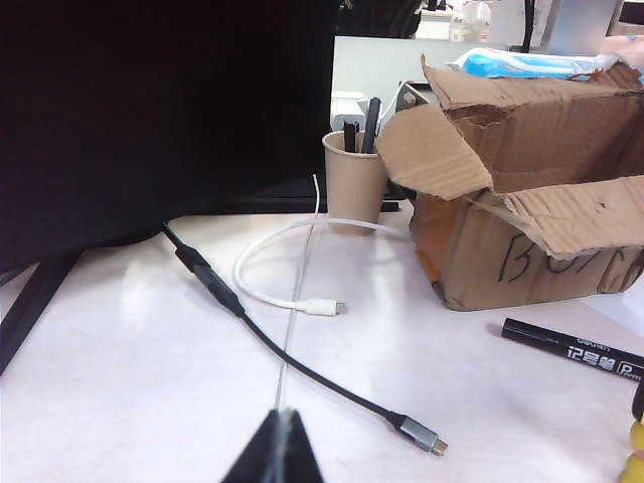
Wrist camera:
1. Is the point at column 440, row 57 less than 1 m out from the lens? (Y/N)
Y.
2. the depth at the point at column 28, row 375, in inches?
Estimated at 11.5 in.
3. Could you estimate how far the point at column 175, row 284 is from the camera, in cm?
That's 38.6 cm.
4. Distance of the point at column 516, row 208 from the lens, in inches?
10.9 in, roughly.
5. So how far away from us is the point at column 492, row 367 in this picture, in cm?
Depth: 32.3 cm.
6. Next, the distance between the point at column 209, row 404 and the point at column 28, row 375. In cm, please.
They're about 12.0 cm apart.
